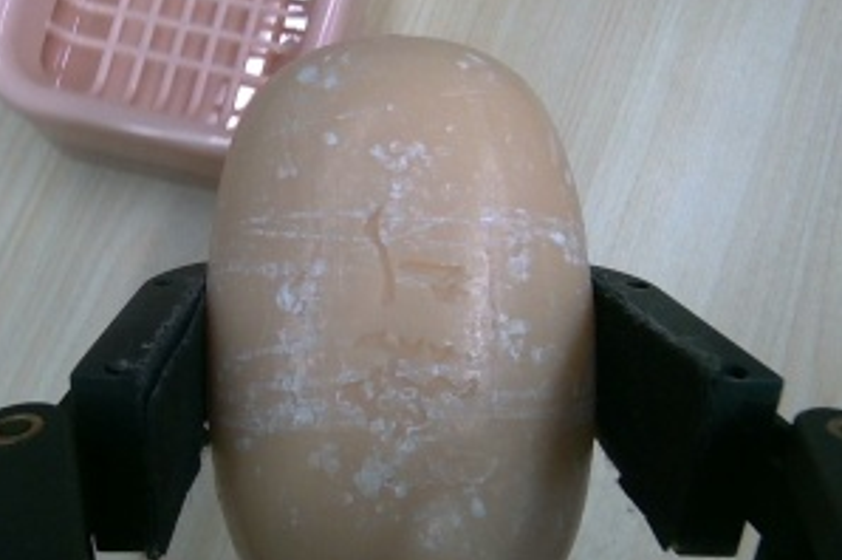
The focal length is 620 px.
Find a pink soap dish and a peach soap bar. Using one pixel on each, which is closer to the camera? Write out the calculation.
Pink soap dish: at (145, 21), depth ≈ 16.6 cm
Peach soap bar: at (399, 298), depth ≈ 7.4 cm
Comparison: 7.4 < 16.6
Answer: peach soap bar
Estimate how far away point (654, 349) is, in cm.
7.6
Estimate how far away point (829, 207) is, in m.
0.17
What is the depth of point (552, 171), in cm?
8.4
